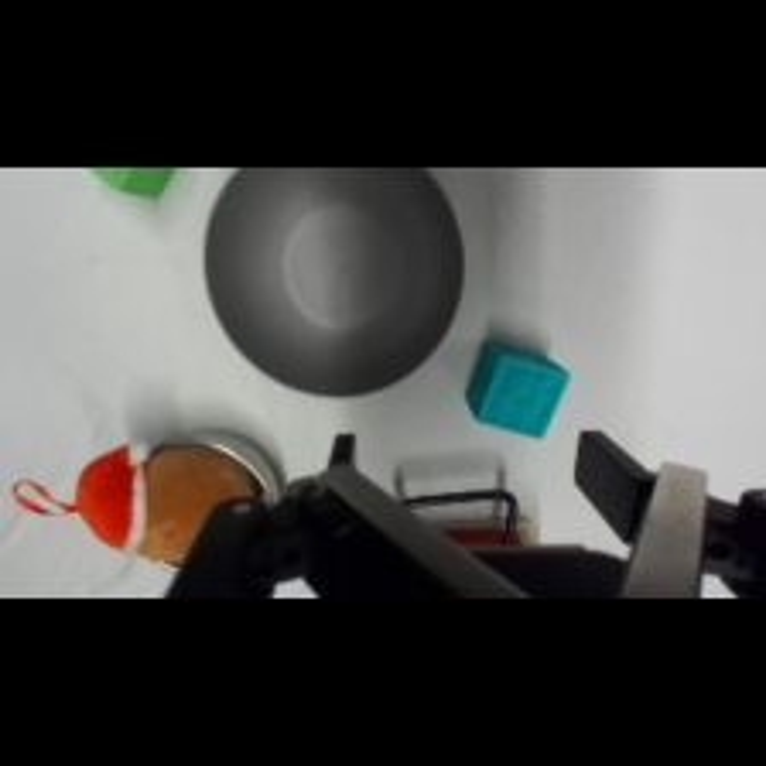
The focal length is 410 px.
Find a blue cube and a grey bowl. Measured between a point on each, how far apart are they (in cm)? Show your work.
Blue cube: pixel (518, 391), depth: about 30.5 cm
Grey bowl: pixel (329, 282), depth: about 33.4 cm
Difference in the image plane: about 16.8 cm
Depth difference = 33.4 - 30.5 = 2.9 cm
Straight-line distance = sqrt(difference in the image plane^2 + depth difference^2) = sqrt(16.8^2 + 2.9^2) = 17.0 cm
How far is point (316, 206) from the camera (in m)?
0.317
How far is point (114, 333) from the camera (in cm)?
35.0
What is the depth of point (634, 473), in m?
0.117
